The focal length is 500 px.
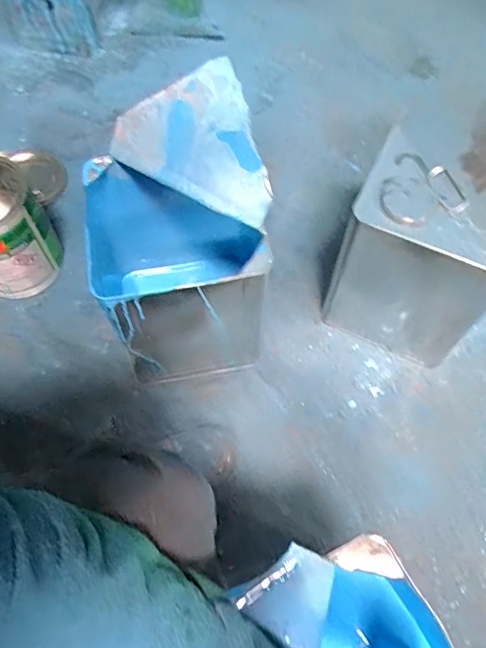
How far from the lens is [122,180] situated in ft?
2.377

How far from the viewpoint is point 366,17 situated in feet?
4.380

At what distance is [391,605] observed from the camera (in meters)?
0.481

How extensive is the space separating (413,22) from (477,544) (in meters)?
1.231

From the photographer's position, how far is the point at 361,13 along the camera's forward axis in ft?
4.369

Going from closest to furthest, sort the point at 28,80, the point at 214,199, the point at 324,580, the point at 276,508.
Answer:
the point at 324,580 → the point at 214,199 → the point at 276,508 → the point at 28,80

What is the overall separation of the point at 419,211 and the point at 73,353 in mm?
612

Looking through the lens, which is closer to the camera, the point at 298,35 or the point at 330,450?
the point at 330,450

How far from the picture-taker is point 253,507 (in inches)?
32.21

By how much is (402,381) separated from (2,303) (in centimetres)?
74.8

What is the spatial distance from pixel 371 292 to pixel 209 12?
2.655 feet

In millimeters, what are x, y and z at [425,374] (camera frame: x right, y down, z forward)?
(325, 91, 895)

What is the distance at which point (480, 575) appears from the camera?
0.750 metres

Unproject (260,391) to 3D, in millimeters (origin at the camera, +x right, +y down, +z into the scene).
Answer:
(30, 121, 890)

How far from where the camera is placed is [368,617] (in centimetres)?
48.4

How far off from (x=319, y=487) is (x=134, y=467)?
313 millimetres

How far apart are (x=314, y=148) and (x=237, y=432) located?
657 millimetres

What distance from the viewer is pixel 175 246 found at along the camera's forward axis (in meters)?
0.910

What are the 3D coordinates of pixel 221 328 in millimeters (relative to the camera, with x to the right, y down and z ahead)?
(-38, 10, 884)

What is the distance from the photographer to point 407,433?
2.769ft

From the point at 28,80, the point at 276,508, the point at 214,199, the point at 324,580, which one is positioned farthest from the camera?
the point at 28,80

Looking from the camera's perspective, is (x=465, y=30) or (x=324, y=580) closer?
(x=324, y=580)

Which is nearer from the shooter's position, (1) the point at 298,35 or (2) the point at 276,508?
(2) the point at 276,508
